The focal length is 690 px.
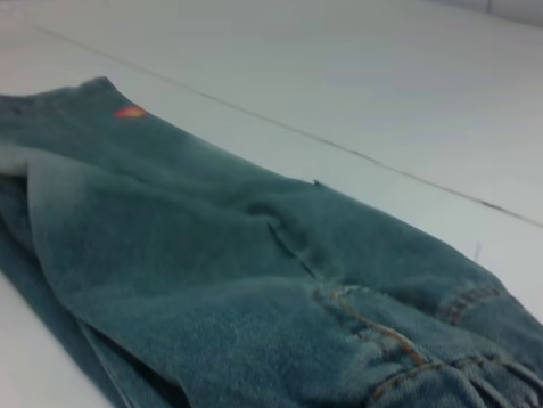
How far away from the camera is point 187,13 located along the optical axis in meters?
0.928

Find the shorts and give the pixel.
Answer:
[223, 285]

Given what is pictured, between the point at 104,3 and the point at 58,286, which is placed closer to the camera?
the point at 58,286

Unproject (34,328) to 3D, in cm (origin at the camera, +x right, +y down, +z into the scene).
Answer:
(-10.8, 5.7, 31.1)

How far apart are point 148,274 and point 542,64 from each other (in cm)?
65.1

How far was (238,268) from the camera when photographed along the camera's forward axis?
0.342 meters

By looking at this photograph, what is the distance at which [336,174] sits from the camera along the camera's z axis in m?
0.497

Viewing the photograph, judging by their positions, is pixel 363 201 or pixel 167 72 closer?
pixel 363 201

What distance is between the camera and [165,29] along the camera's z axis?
842mm

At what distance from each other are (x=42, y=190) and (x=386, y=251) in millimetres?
177

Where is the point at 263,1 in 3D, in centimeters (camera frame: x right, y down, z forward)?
(-1.2, -30.0, 103.6)

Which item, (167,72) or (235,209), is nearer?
(235,209)

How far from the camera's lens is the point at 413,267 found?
0.330 meters

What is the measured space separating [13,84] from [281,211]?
1.156ft

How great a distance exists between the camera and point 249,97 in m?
0.638

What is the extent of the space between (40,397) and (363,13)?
84.9cm

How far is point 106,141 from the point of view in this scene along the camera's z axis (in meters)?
0.470

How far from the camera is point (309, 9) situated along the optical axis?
39.77 inches
